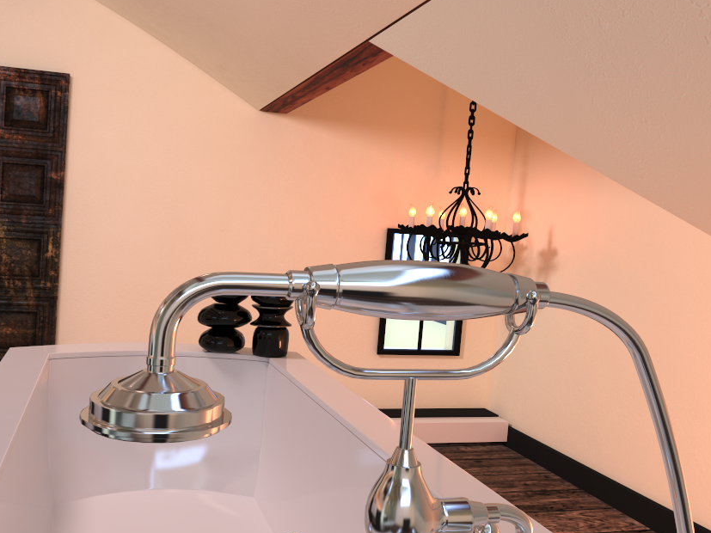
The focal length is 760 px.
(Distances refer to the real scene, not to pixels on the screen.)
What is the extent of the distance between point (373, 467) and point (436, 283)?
1.02m

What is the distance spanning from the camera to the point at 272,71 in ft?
9.46

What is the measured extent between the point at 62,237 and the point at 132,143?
1.70 feet

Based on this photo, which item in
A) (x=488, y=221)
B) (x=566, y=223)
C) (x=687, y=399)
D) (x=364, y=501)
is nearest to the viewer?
(x=364, y=501)

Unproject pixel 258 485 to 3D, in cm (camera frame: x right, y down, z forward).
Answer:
(-26, 60, 206)

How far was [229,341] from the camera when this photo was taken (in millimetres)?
2130

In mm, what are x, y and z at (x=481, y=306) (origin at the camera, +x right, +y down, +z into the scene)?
(66, 21, 402)

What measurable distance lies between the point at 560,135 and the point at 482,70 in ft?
0.79

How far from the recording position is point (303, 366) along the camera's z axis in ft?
6.69

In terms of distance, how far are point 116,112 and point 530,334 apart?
2194mm

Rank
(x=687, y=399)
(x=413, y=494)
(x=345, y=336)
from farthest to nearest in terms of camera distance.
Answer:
(x=345, y=336), (x=687, y=399), (x=413, y=494)

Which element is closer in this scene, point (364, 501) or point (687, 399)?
point (364, 501)

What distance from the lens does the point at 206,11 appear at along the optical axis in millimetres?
2675

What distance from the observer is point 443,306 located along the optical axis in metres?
0.39

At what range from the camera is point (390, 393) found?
3875 mm

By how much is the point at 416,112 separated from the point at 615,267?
1.26 metres

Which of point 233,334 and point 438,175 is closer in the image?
point 233,334

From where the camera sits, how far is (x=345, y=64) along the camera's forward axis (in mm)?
2449

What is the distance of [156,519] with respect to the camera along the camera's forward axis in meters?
1.85

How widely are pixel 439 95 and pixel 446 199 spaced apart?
52 cm

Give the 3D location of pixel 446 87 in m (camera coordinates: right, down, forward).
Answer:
(0.46, -0.90, 3.85)

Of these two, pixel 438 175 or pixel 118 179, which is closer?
pixel 118 179

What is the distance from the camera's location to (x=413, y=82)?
12.4ft
